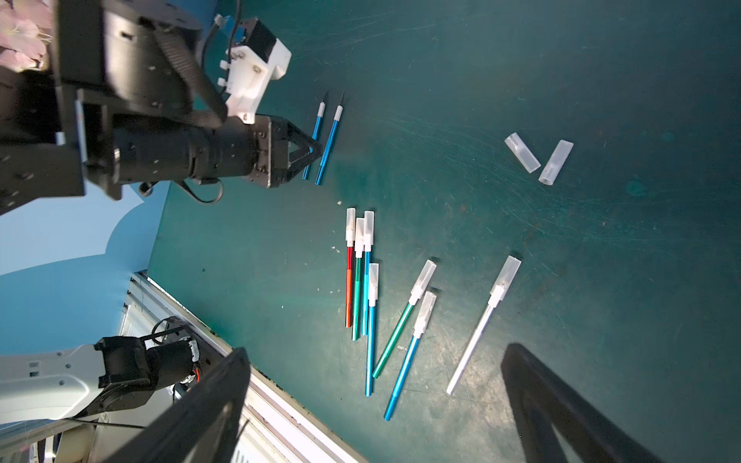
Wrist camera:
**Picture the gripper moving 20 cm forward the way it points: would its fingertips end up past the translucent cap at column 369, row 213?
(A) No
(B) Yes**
A

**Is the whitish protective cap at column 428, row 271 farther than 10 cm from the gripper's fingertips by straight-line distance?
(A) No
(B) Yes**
B

